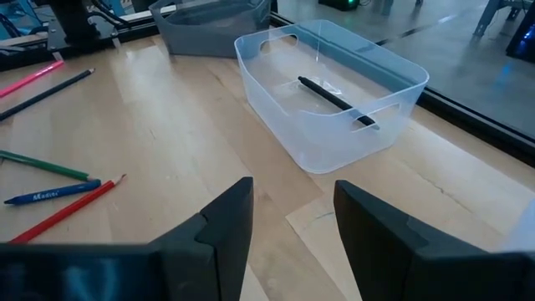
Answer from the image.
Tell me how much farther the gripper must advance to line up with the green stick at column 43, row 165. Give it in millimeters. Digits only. 180
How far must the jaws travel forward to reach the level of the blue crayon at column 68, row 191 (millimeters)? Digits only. 144
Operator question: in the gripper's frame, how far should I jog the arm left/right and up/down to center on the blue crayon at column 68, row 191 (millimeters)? left: 211, down: 79
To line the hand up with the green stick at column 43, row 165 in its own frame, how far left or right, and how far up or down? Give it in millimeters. left: 261, down: 67
